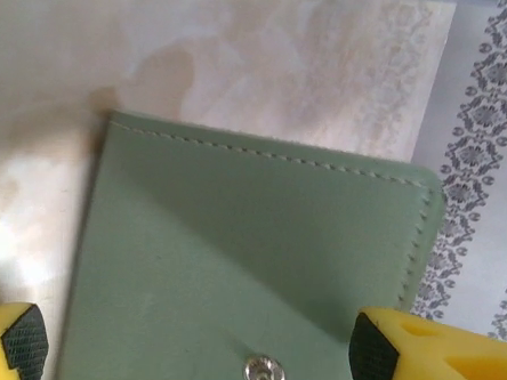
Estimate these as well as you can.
Aim at the green cover near 231,248 image vertical direction: Up.
left/right shift for the green cover near 231,248: 0.8 cm to the right.
tool tip to the green cover near 231,248 along axis: 1.3 cm.
